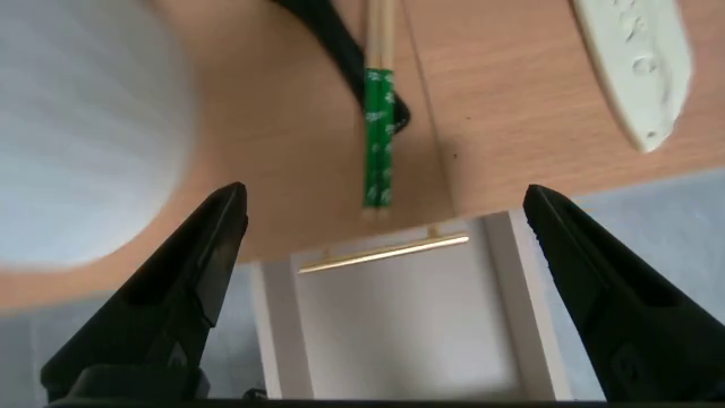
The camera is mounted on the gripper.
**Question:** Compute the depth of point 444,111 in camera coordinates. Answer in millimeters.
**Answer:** Approximately 199 millimeters

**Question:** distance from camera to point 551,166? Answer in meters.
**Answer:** Approximately 0.188 meters

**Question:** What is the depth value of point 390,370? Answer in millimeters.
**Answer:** Approximately 554 millimeters

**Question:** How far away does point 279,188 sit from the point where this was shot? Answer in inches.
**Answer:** Approximately 8.0 inches

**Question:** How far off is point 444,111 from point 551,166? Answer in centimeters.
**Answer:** Approximately 6.1 centimeters

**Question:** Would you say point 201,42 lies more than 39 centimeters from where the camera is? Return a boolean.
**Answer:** False

